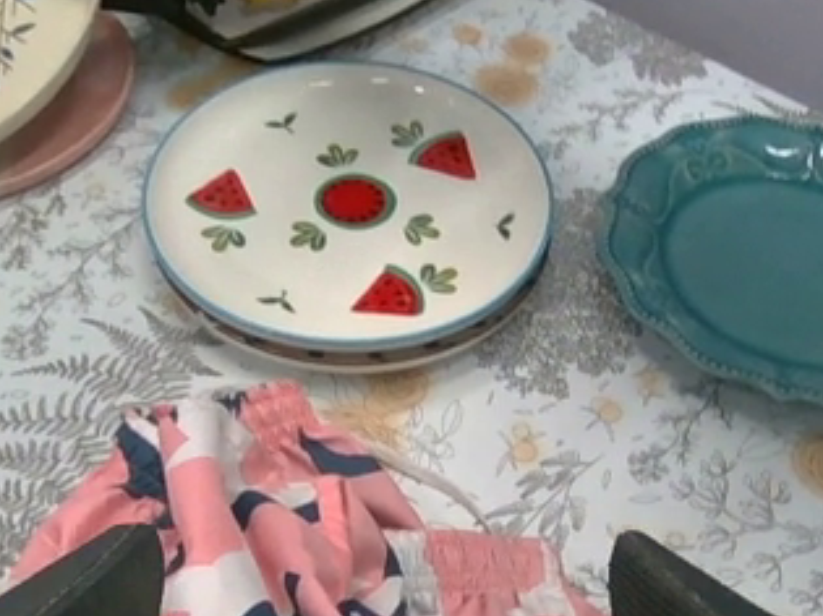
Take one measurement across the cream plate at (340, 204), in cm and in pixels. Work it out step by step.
True span ≈ 20.1 cm
Opposite edges: (147, 207), (549, 207)
Apparent span = 549 - 147 = 402 px
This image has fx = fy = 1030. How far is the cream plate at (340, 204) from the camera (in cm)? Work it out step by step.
Distance from the camera = focal length * true span / apparent span = 1030 * 20.1 / 402 = 51.5 cm
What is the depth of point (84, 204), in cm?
54.5
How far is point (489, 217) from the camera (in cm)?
52.3
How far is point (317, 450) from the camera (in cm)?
42.8
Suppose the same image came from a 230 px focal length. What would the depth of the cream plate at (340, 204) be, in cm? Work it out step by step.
Distance from the camera = focal length * true span / apparent span = 230 * 20.1 / 402 = 11.5 cm
